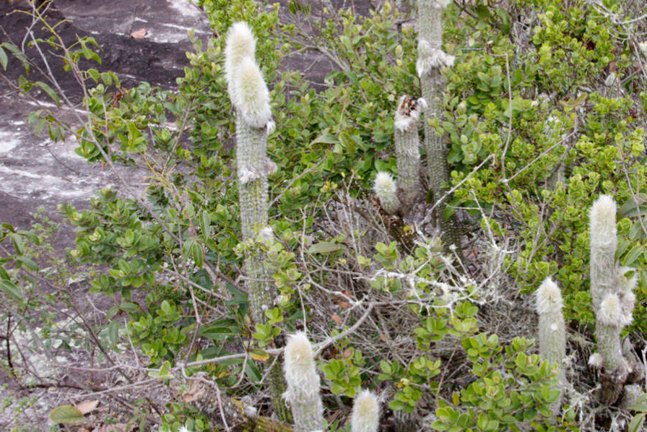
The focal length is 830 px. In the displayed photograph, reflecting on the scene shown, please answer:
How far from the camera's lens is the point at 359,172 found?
277 cm

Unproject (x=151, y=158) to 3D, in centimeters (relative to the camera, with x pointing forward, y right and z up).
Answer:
(305, -60, 21)

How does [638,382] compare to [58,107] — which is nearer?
[638,382]

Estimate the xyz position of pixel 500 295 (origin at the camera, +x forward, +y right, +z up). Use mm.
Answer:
(2460, 541, -242)

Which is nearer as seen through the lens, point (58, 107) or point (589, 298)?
point (589, 298)

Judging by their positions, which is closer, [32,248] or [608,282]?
[608,282]

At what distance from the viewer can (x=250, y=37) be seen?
218 centimetres

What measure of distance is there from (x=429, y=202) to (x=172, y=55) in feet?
15.3

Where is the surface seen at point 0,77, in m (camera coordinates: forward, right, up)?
(6.92, -2.54, 1.10)

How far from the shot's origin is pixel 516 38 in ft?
10.1

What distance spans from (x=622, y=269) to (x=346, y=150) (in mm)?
987

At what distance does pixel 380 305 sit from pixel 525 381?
22.7 inches

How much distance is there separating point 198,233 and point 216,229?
95mm

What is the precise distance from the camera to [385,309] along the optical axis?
2815 millimetres

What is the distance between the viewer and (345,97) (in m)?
2.82

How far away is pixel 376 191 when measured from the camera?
8.33 ft

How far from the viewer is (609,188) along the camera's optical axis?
2394mm

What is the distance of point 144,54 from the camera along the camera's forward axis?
6.85 meters

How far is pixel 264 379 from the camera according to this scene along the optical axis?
273 cm

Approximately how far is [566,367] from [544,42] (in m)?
1.03

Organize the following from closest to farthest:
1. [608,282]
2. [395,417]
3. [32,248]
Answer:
[608,282] < [395,417] < [32,248]

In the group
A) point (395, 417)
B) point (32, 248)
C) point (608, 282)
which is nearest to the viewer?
point (608, 282)

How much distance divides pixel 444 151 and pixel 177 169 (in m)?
1.26
